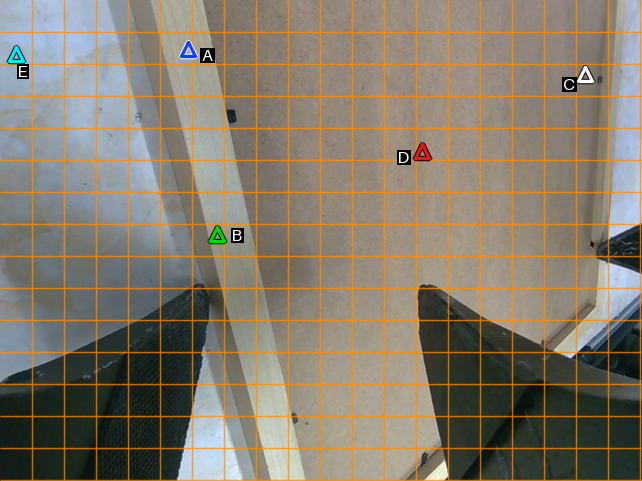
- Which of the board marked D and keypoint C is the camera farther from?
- Of the board marked D and keypoint C, the more remote from the camera is keypoint C.
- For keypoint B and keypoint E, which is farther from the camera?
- Between keypoint B and keypoint E, the object deeper in the scene is keypoint B.
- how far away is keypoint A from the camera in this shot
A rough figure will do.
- The depth of keypoint A is 0.12 meters.
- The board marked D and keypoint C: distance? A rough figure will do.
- A string stretched from the board marked D to keypoint C would measure 0.19 meters.
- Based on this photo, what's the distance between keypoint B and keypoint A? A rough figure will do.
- Measured in 3D, the distance from keypoint B to keypoint A is 0.06 meters.
